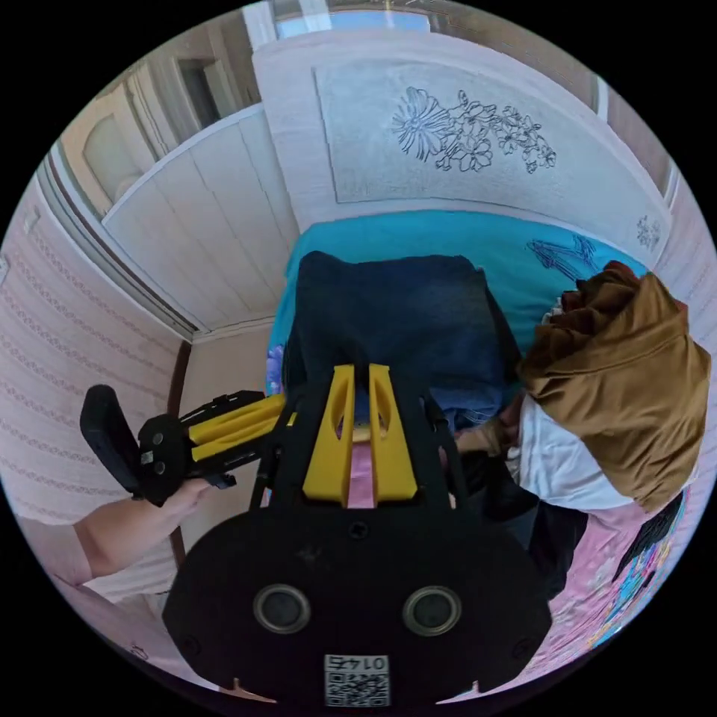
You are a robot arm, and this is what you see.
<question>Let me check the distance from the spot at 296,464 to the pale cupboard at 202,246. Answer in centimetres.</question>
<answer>91.6 centimetres</answer>
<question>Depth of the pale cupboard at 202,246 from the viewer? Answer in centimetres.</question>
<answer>58.1 centimetres</answer>
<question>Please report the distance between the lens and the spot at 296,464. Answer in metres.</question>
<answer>0.065 metres</answer>
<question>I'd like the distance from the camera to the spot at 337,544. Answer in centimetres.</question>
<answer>4.1 centimetres</answer>
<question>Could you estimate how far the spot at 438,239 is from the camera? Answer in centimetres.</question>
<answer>42.4 centimetres</answer>
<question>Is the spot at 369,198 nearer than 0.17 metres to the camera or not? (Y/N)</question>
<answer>N</answer>
